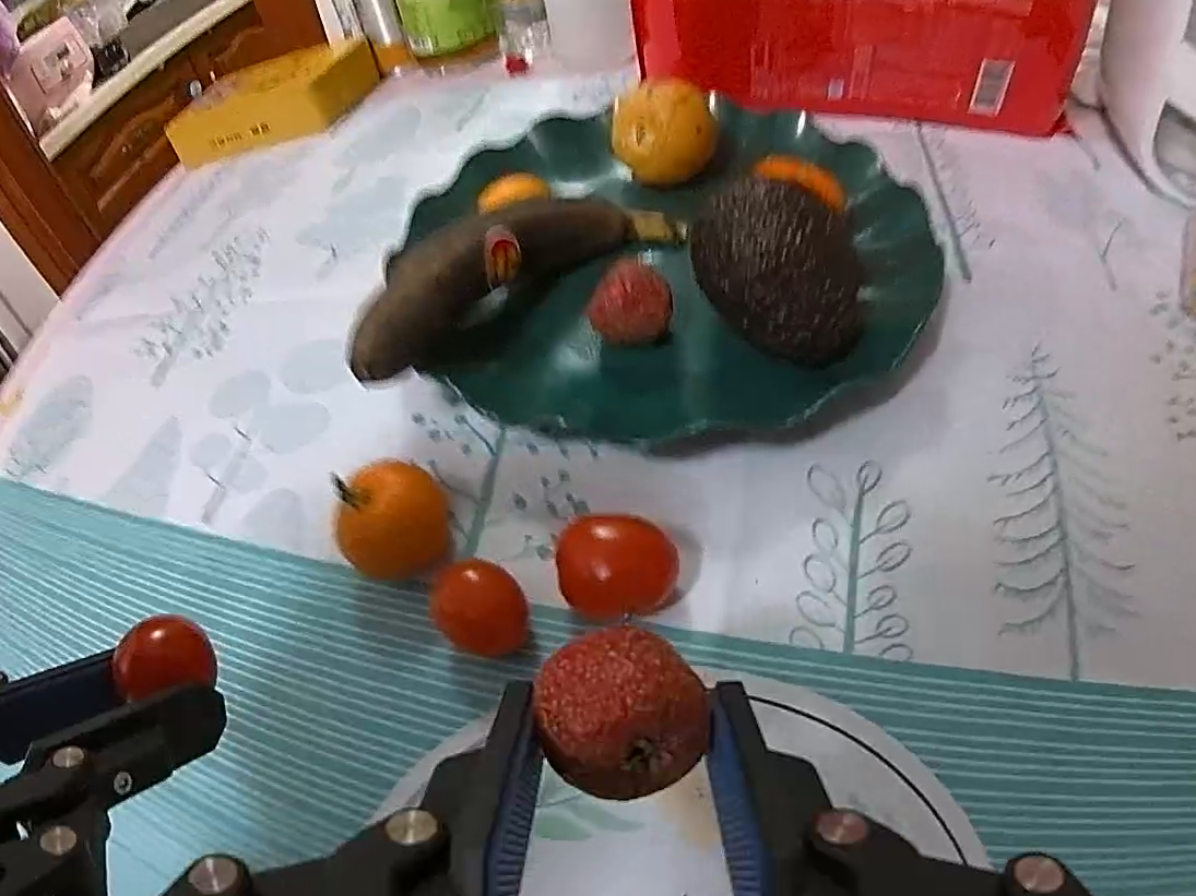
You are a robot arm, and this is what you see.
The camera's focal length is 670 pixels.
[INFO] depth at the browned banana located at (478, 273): 23 centimeters
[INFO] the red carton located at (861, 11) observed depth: 26 centimeters
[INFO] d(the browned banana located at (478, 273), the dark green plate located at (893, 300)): 16 centimeters
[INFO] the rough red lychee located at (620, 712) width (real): 3 centimeters
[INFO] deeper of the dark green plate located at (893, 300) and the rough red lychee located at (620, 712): the dark green plate
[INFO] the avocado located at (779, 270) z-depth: 21 centimeters
